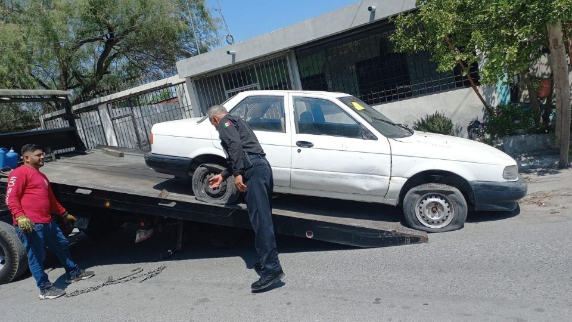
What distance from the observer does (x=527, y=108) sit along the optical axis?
31.4ft

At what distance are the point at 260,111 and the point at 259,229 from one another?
6.02ft

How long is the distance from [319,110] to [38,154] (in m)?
3.35

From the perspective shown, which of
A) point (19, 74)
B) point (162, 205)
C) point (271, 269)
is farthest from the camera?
point (19, 74)

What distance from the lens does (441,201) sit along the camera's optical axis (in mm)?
5418

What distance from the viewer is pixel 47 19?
15.5 metres

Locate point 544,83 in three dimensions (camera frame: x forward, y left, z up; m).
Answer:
(9.32, -5.30, 1.59)

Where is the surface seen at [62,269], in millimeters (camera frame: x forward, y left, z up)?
(6242, 3066, -1482)

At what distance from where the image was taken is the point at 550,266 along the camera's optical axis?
165 inches

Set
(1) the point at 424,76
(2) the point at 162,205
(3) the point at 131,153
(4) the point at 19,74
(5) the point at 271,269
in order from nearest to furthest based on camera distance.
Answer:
(5) the point at 271,269
(2) the point at 162,205
(3) the point at 131,153
(1) the point at 424,76
(4) the point at 19,74

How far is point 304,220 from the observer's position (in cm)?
517

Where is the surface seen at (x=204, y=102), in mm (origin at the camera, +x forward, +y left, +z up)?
(14219, 2557, 1813)

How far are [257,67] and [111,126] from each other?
583cm

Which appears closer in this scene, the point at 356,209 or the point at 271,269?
the point at 271,269

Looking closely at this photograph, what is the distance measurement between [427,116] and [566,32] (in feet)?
12.1

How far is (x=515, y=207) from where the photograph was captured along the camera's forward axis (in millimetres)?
5820

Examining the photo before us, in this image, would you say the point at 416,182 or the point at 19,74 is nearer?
the point at 416,182

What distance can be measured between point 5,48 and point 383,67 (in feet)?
41.4

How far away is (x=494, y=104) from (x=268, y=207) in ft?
25.6

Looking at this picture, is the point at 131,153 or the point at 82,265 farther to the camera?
the point at 131,153

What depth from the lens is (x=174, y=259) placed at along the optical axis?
6.01m

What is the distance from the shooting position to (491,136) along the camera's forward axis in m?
9.66

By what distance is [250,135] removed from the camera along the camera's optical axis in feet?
15.8
